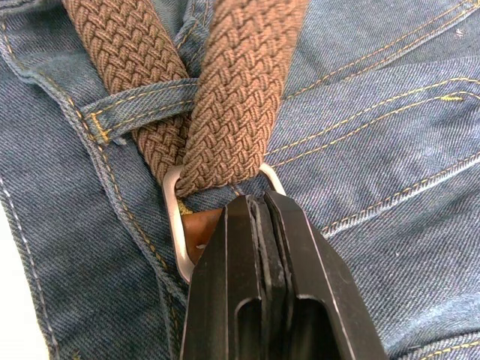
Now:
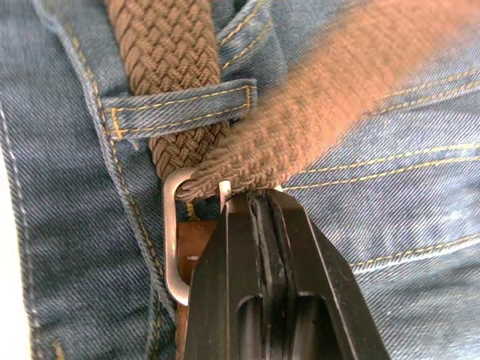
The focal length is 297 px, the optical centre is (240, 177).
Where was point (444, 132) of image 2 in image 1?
[392, 83]
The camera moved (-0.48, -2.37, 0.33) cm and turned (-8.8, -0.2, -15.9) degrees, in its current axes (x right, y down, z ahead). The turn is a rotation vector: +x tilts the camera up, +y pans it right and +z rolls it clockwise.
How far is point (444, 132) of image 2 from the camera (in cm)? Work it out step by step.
Same point in image 1: (392, 83)
Lens distortion: small
Corrected for the turn = (392, 83) rotated by (8.8, 0.2, 15.9) degrees = (429, 80)
Parallax in y = 80 − 132 = -52 px
Pixels from centre = 80 − 177 = -97 px
Depth = (focal length × move down − pixels from centre × move ahead) / parallax = (297 × (-2.37) − (-97) × 0.33) / (-52) = (-703.89 − (-32.01)) / (-52) = -671.88 / (-52) = 12.9 cm
